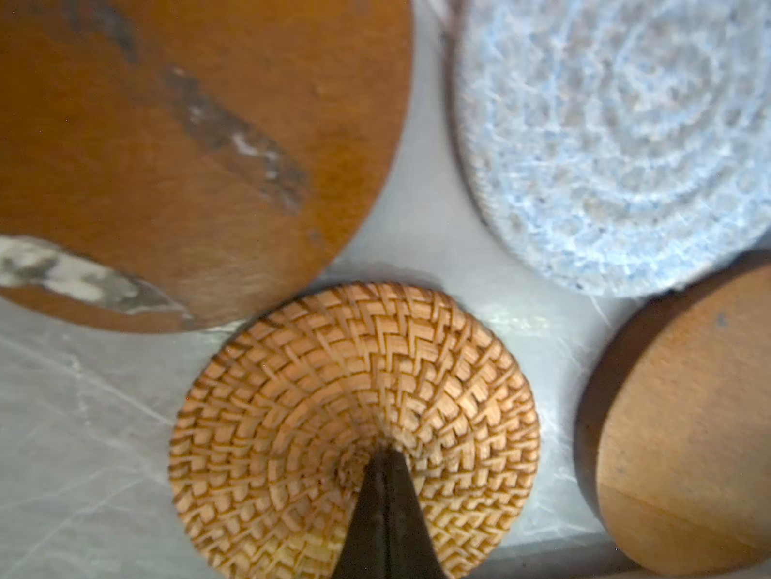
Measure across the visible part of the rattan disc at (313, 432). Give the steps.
Real size: about 10.2 cm
Edges: (173, 433), (538, 431)
Size in the image = sqrt((538 - 173)^2 + (433 - 431)^2) = 365 px
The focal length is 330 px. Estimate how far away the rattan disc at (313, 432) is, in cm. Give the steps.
Distance from the camera = focal length * real size / size in the image = 330 * 10.2 / 365 = 9.2 cm
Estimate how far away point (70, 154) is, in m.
0.06
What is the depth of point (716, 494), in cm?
10.6
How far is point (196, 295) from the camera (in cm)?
7.2
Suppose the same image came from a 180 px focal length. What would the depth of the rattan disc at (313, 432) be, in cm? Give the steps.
Distance from the camera = focal length * real size / size in the image = 180 * 10.2 / 365 = 5.0 cm
